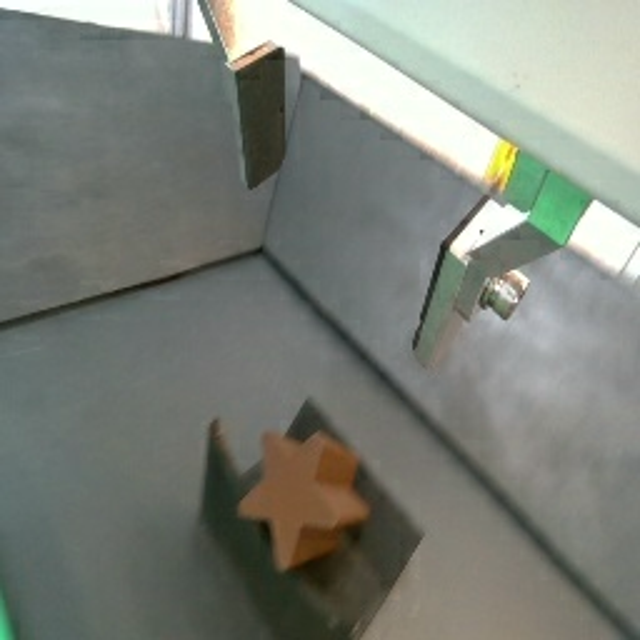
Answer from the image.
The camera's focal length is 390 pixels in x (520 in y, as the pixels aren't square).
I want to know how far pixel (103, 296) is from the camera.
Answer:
About 396 millimetres.
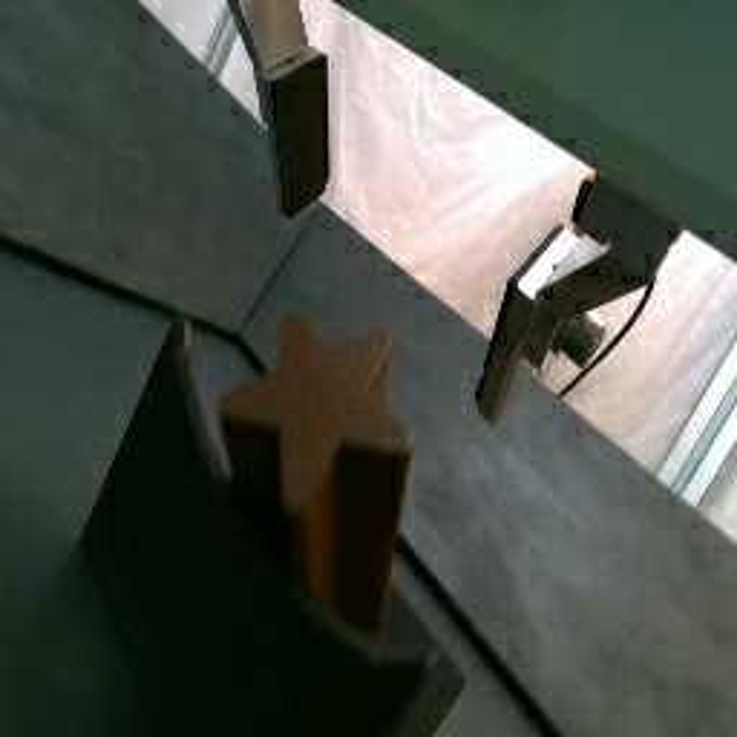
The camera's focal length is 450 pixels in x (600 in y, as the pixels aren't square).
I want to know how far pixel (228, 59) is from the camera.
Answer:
About 881 millimetres.
